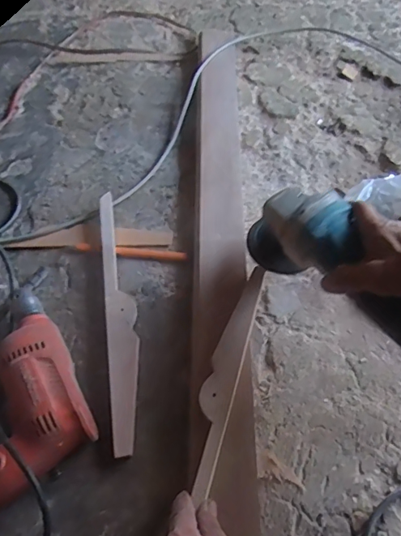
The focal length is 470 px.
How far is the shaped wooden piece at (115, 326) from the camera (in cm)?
59.4
